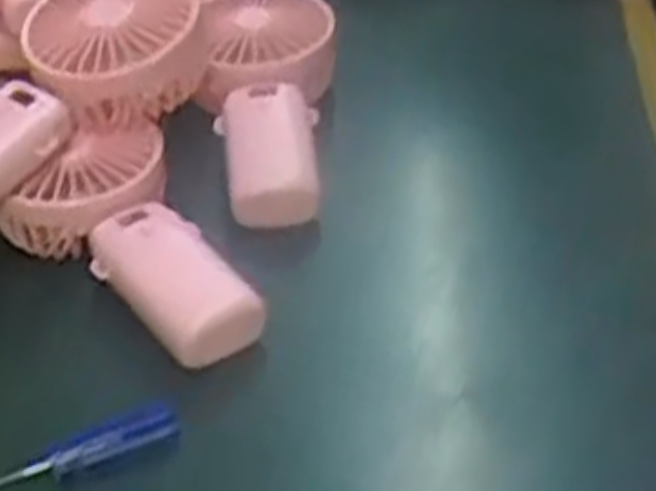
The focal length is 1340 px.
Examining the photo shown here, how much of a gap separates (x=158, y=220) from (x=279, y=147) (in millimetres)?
89

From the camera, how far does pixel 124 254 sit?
0.59m

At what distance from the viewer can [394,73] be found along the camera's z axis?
0.95 metres

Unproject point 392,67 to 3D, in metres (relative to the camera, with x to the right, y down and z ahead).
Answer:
(0.045, -0.125, 0.951)

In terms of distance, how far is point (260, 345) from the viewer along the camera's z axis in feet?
1.86

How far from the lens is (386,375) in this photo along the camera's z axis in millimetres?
539

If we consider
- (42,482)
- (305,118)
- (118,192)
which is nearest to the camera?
(42,482)

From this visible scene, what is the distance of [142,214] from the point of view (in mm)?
609

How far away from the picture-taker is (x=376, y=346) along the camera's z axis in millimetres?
555

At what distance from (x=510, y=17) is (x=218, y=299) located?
0.39 meters

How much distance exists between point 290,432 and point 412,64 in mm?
461

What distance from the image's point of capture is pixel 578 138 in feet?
2.94

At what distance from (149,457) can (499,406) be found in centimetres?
14.2

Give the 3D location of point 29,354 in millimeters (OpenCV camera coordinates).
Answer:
(-132, 48, 588)

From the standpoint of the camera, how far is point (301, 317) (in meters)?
0.58

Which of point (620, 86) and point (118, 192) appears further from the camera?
point (620, 86)

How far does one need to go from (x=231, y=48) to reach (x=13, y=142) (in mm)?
167

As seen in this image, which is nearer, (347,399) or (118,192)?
(347,399)

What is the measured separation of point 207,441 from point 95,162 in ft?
0.56

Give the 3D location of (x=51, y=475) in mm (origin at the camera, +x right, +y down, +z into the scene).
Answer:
(-110, 91, 524)

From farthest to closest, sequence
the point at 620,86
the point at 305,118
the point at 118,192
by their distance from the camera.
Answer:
1. the point at 620,86
2. the point at 305,118
3. the point at 118,192

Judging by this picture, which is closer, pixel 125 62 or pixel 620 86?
pixel 125 62

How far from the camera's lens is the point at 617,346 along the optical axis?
542 mm
